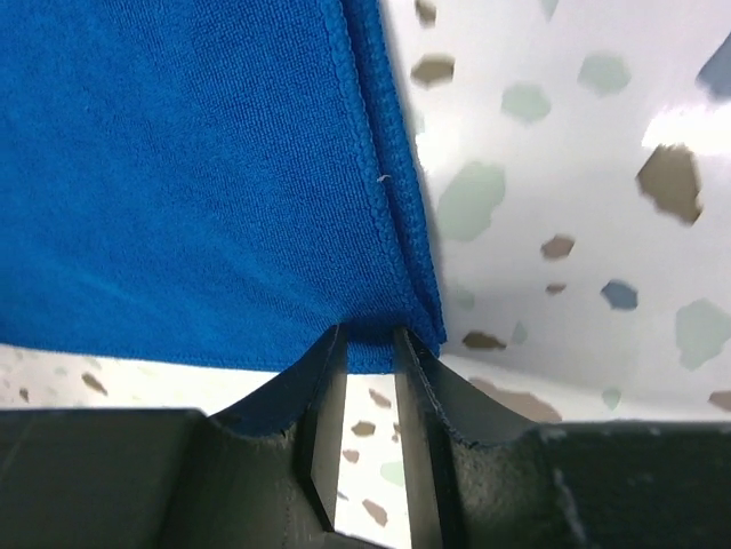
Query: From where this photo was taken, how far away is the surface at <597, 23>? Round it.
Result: 9 centimeters
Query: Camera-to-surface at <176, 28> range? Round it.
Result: 12 centimeters
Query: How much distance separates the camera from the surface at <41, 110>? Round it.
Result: 15 centimeters
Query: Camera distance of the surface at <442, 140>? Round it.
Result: 11 centimeters
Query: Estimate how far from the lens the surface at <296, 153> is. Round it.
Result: 13 centimeters
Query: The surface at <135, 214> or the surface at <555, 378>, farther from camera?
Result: the surface at <135, 214>
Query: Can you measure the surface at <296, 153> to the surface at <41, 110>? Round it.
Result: 10 centimeters
